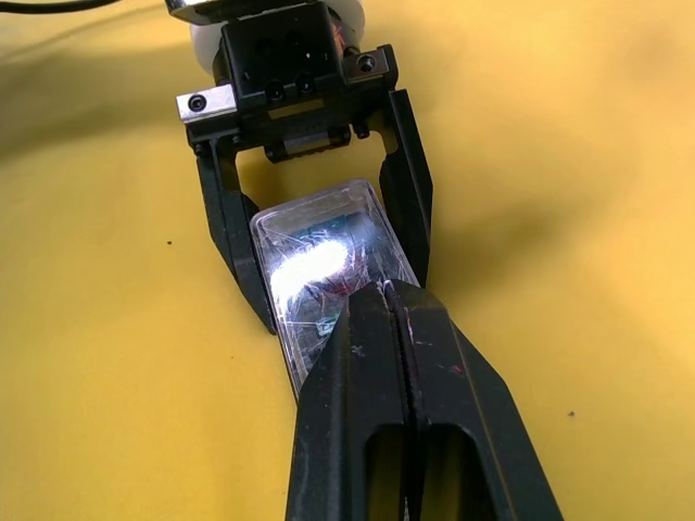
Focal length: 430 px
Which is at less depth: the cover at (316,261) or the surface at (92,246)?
The cover at (316,261)

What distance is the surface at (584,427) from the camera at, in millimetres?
124mm

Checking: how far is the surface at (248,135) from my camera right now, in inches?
6.1in

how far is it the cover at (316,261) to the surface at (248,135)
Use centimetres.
6.3cm

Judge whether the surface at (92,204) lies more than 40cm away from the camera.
No

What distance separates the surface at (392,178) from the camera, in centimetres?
15.1cm

